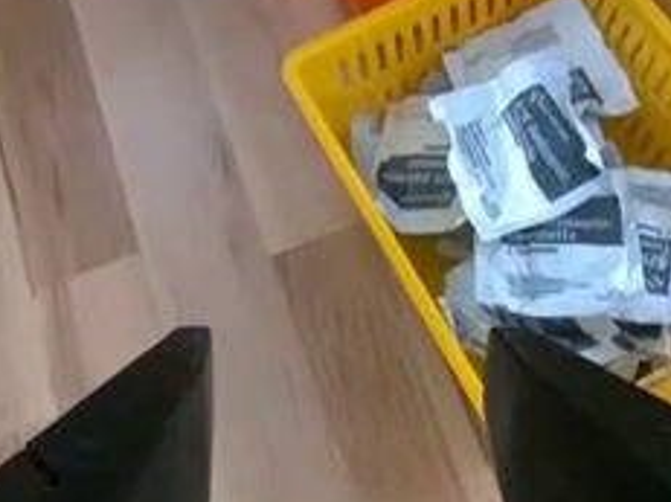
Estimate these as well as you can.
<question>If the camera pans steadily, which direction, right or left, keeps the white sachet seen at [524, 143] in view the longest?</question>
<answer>right</answer>
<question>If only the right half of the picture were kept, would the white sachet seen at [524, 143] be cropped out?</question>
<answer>no</answer>
